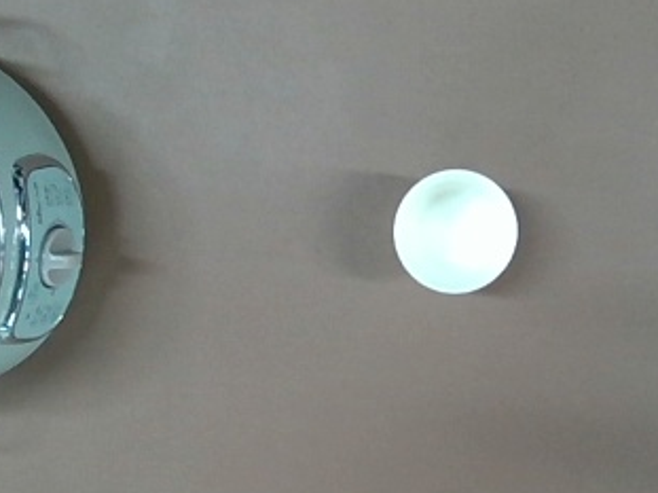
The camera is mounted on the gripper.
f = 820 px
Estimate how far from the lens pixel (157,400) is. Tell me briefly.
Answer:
The depth is 631 mm.
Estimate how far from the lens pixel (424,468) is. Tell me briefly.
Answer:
The depth is 611 mm.
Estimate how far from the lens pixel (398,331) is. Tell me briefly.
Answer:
The depth is 606 mm.
